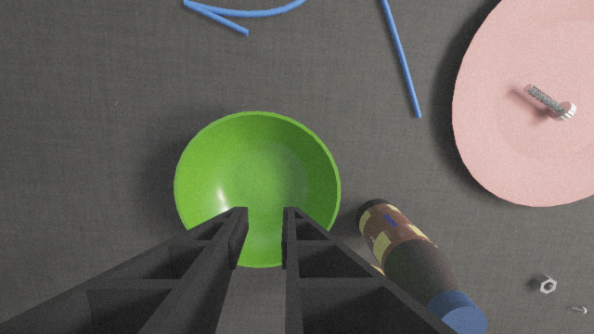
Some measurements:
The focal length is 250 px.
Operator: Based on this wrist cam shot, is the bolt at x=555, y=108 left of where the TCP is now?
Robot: no
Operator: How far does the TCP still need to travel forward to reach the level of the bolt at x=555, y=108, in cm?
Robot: 14.6 cm
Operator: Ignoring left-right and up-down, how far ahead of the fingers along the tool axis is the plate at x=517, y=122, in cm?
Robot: 15.8 cm
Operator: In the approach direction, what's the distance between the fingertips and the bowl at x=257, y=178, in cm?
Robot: 15.6 cm
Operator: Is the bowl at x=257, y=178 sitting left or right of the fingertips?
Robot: left
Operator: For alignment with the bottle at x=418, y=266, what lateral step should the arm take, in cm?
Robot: 10.0 cm right
